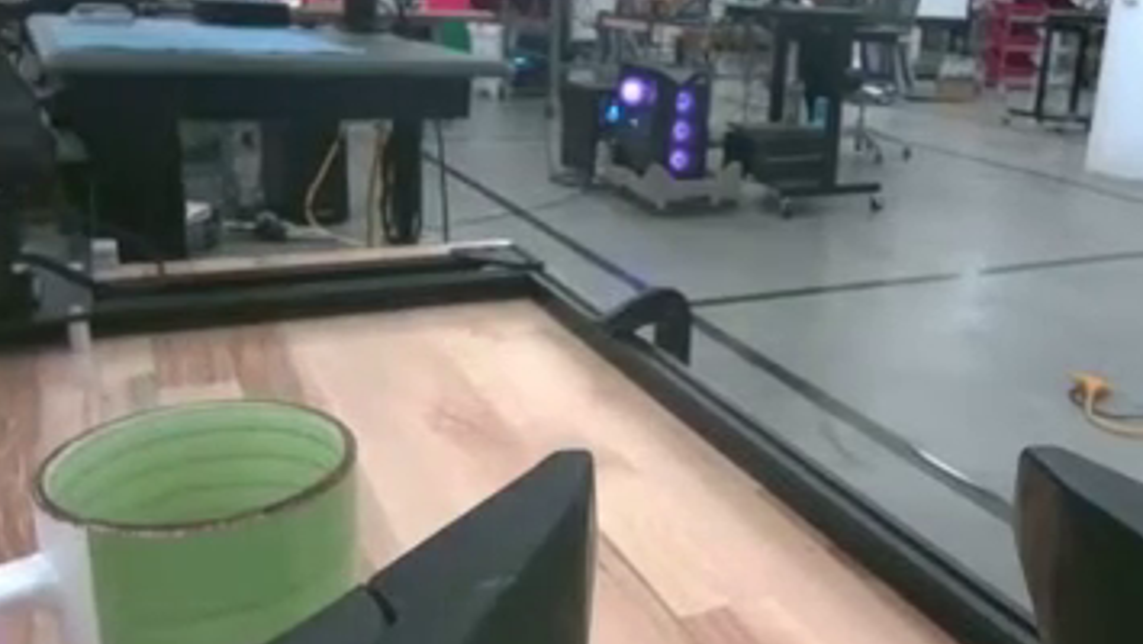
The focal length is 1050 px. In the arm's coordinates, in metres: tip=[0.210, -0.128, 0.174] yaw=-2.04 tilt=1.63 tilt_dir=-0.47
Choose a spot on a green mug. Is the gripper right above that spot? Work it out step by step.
Green mug: pixel (201, 539)
Going straight down, the gripper lands: below the picture
Gap right in the picture ≈ -0.131 m
Gap up in the picture ≈ 0.146 m
Picture right, in the arm's axes = (cos(yaw), sin(yaw)) = (cos(-2.04), sin(-2.04)) = (-0.452, -0.892)
Picture up, in the arm's axes = (-sin(yaw), cos(yaw)) = (0.892, -0.452)
Move = gap right · picture right + gap up · picture up = -0.131 · (-0.452, -0.892) + 0.146 · (0.892, -0.452) = (0.189, 0.051) m
New position = tip + move = (0.210, -0.128) + (0.189, 0.051) = (0.399, -0.077) m
Length of the move = √(0.189² + 0.051²) = 0.196 m
Lined up (within 0.02 m)? 0.196 ≥ 0.02, so no
